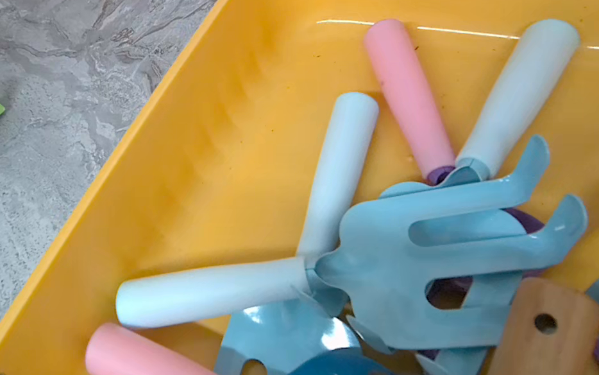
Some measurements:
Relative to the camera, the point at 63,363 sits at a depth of 20 cm.
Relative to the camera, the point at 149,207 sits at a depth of 23 cm.
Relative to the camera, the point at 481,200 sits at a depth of 21 cm.
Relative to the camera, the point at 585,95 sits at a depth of 27 cm.
